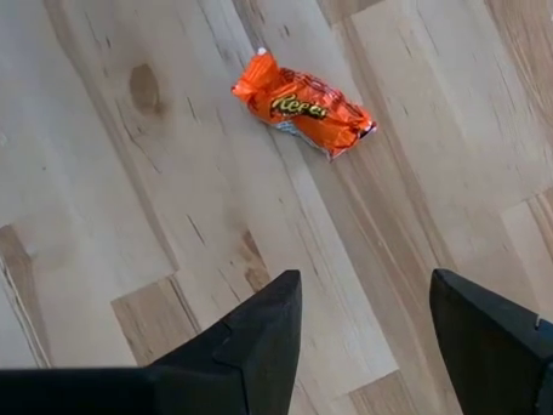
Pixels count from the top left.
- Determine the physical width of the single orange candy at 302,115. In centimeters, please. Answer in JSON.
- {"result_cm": 3.2}
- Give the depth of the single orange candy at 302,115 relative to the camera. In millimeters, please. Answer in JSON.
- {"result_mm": 204}
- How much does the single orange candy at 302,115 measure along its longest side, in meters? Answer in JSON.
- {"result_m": 0.071}
